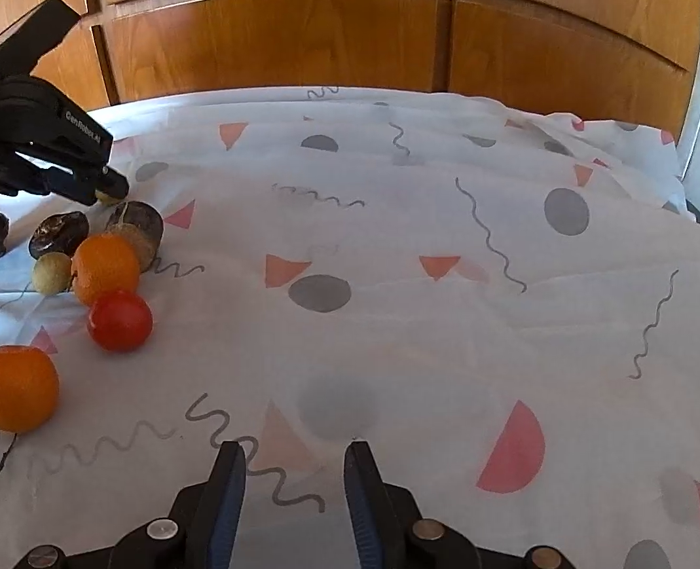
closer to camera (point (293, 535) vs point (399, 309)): point (293, 535)
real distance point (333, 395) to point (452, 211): 15.1 cm
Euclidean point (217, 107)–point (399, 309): 32.1 cm
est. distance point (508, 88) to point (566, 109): 8.5 cm
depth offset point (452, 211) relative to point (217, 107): -13.5 cm
